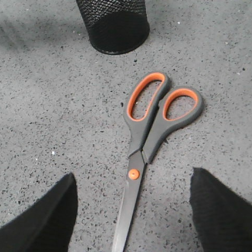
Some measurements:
Q1. Are my fingertips within 20 centimetres of the grey-and-orange scissors at 150,136?
A1. Yep.

